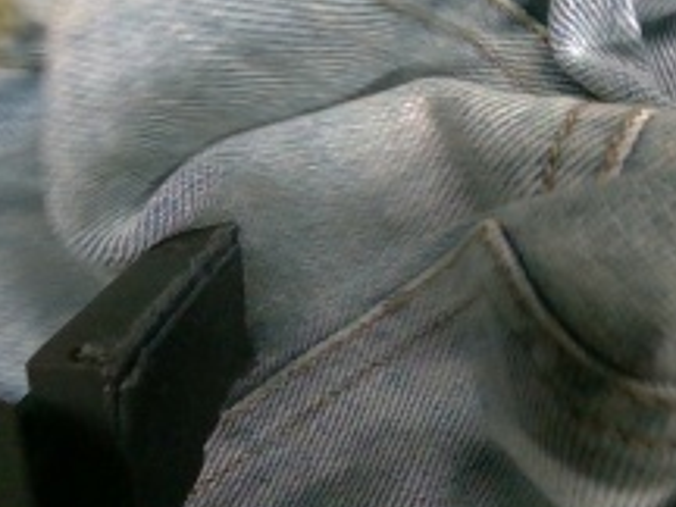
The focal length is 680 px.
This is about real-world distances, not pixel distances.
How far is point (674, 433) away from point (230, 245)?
0.200 feet

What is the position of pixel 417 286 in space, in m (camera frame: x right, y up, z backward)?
(0.012, -0.005, -0.096)

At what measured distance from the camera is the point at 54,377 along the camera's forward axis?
0.237 ft

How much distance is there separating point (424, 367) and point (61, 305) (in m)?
0.057

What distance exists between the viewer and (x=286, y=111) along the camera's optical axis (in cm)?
10.1

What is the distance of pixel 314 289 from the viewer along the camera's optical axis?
0.099 metres

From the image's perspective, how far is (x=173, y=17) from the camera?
95 mm

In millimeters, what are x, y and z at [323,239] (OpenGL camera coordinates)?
(-2, 2, -97)

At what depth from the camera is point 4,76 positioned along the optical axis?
5.16 inches

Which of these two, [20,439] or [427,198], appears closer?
[20,439]

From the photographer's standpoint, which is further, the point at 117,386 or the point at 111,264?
the point at 111,264

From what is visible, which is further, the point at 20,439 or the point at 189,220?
the point at 189,220

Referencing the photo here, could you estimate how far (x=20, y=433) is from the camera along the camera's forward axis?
0.068 m

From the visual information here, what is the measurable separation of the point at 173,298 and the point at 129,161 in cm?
2.8

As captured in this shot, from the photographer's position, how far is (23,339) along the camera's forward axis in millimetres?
111

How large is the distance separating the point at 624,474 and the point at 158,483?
5.2cm

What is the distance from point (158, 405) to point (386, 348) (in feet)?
0.109

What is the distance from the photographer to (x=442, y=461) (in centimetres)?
9.4

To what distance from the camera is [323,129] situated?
96 millimetres

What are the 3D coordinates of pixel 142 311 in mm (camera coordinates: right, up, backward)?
(-21, -6, -79)

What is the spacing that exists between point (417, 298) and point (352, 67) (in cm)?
3.4
